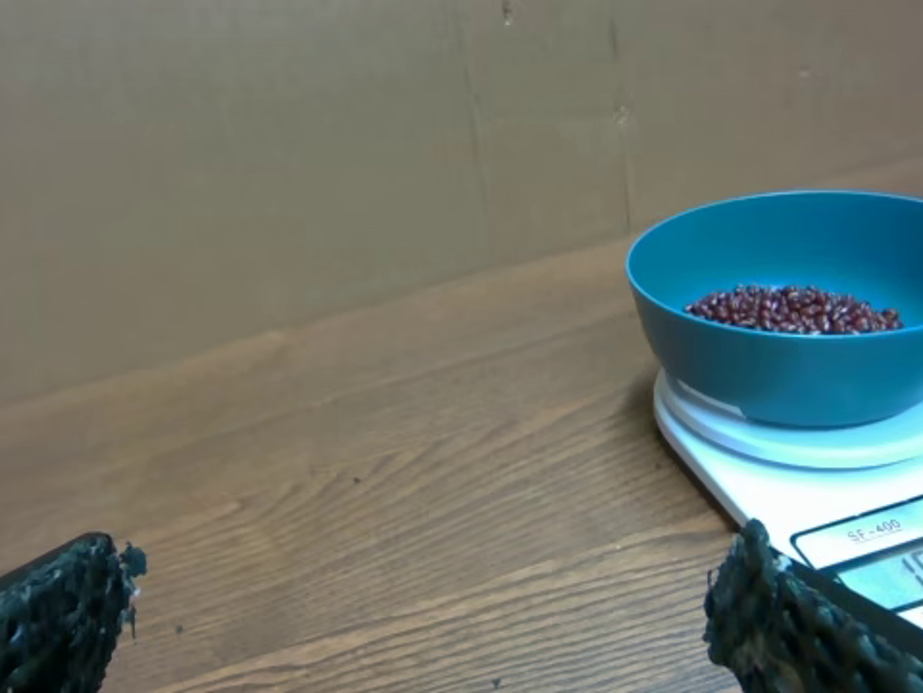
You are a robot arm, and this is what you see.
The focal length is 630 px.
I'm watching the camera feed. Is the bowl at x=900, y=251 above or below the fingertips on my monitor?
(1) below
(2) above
2
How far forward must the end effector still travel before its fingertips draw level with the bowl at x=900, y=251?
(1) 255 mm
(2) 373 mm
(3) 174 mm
1
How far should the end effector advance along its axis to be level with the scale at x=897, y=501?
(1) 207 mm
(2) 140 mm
2
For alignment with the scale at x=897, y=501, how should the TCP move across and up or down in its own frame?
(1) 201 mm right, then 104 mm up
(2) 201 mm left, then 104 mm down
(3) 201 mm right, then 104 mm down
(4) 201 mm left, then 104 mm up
3
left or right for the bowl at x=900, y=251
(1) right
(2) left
1
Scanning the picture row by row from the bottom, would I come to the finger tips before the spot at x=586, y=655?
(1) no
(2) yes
1
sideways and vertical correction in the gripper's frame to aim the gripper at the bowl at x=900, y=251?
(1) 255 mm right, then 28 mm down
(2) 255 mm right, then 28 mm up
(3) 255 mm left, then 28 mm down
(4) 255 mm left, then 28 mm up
1
